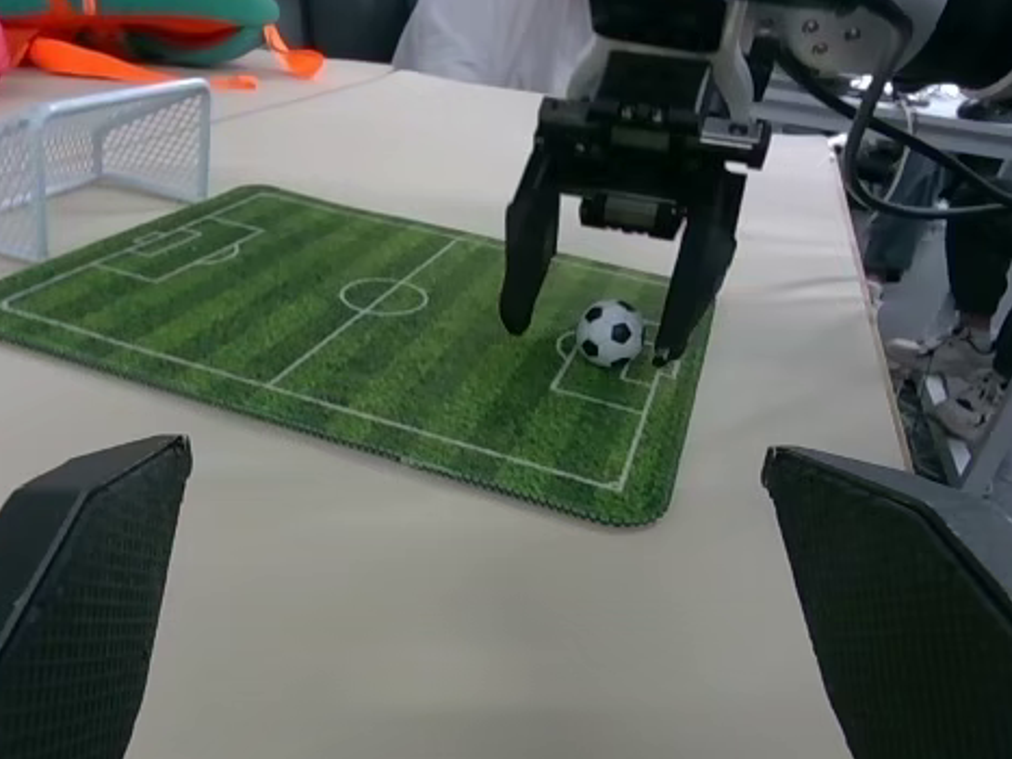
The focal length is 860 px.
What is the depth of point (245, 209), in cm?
38.3
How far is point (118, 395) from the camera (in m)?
0.23
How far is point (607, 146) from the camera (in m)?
0.27
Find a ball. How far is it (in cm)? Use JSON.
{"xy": [614, 326], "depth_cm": 27.2}
